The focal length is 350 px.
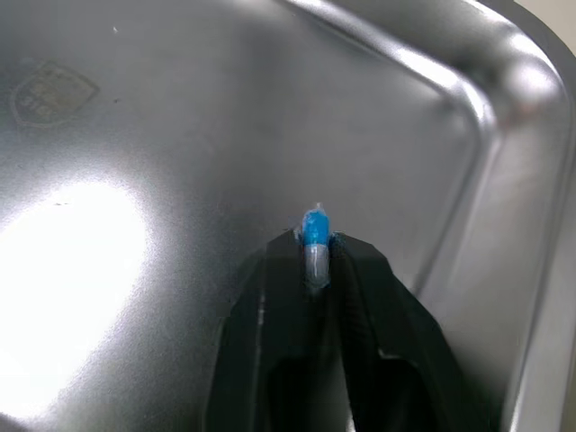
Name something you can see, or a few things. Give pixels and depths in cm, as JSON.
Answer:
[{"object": "blue-white capsule", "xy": [314, 233], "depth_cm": 10.1}]

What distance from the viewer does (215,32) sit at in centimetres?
13.6

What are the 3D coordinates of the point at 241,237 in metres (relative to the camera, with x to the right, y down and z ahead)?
(-0.014, 0.005, 0.107)

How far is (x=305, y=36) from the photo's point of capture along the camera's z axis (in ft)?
0.47

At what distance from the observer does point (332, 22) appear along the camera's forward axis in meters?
0.14

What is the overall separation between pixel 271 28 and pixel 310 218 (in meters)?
0.09

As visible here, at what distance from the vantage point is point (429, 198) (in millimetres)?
127

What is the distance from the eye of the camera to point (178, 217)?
10.5 centimetres

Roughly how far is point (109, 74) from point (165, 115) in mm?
25

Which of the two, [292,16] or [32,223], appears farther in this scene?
[292,16]

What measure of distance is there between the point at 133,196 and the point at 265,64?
7.3cm

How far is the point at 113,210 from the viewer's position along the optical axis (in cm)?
10.2

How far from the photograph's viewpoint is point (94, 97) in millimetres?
114

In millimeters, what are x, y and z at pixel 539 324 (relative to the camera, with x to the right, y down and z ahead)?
(67, 27, 90)

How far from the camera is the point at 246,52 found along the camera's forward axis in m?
0.14

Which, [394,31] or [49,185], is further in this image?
[394,31]

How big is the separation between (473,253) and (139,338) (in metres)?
0.10

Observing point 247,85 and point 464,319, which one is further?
point 247,85
